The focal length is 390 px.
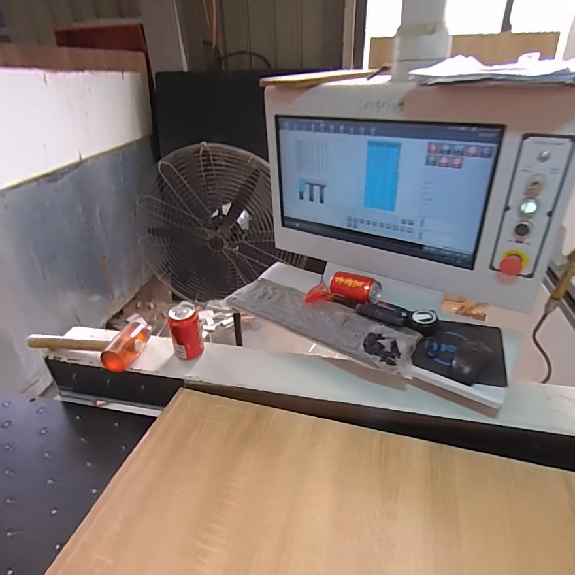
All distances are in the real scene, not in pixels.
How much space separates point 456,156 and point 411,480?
579 mm

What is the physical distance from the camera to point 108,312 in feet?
8.519

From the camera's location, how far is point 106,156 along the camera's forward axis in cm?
240.8

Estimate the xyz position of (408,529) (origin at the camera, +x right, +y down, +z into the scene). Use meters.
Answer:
(0.176, 0.353, 0.563)

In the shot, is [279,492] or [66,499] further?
[66,499]

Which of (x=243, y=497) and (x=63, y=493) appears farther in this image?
(x=63, y=493)

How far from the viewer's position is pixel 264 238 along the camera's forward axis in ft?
4.743

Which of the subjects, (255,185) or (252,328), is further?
(252,328)

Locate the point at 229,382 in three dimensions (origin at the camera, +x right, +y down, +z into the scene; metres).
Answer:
(-0.125, 0.203, 0.822)

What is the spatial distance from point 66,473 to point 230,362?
0.381 meters

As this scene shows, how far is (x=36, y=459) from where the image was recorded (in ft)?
2.608

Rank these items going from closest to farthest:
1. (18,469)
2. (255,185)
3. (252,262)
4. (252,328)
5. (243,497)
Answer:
(243,497) → (18,469) → (255,185) → (252,262) → (252,328)

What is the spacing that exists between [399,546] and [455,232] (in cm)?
56.8

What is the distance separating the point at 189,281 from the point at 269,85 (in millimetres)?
946

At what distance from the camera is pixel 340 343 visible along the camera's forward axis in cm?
77.6

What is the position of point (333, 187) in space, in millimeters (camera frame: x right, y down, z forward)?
(108, -234, 906)

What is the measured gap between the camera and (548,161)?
640mm

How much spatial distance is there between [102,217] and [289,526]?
91.84 inches

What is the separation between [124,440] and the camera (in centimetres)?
80.6

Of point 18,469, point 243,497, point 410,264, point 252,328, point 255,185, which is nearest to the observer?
point 243,497

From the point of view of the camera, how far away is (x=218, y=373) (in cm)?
83.2

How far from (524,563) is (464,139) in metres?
0.668

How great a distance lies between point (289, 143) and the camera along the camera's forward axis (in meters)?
0.917
